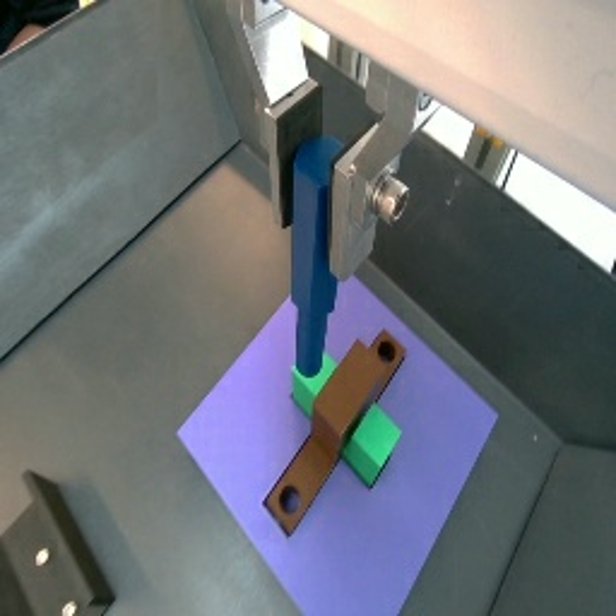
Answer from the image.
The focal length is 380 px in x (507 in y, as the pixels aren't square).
ok so point x=270, y=227 and point x=477, y=306, which one is further away from the camera in this shot
=> point x=270, y=227
How far are point x=97, y=109 and point x=330, y=256 from each other? Use cm.
=> 49.2
Depth estimate for point x=54, y=338, please. Use cm.
=> 46.7
Please verify whether the lens is less than 90 cm from point x=97, y=109. Yes or no?
=> yes
Point x=172, y=27 or point x=422, y=22: which one is farther away from the camera?
=> point x=172, y=27
Any idea how far point x=172, y=27 is from point x=270, y=227? Use cm.
=> 26.0
What's the straight distance from point x=54, y=338 over to point x=422, y=22? Use cm.
=> 52.4
